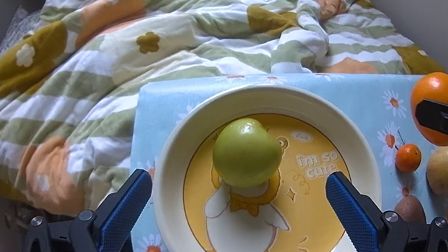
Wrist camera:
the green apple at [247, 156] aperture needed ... 5.2 cm
